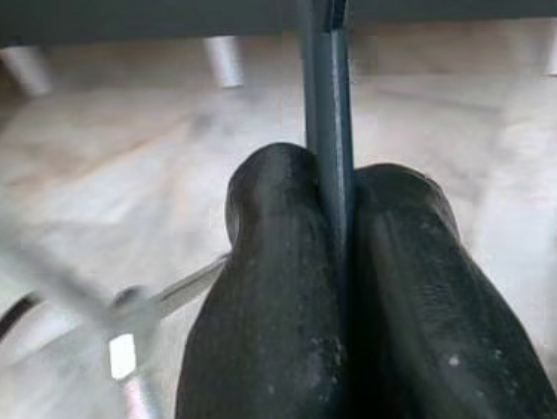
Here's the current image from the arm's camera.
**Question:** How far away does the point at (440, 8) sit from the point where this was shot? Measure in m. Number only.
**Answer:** 0.824

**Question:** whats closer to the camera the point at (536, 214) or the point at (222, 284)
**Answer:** point at (222, 284)

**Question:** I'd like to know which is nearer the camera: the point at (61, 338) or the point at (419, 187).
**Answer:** point at (419, 187)

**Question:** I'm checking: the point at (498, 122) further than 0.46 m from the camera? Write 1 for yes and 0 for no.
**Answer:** 1

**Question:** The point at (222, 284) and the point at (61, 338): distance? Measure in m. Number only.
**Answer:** 0.925

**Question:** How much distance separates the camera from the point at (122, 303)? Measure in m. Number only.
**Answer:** 0.570

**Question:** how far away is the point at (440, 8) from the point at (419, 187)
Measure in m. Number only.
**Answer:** 0.825

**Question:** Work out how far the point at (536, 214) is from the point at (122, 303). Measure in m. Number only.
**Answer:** 0.639

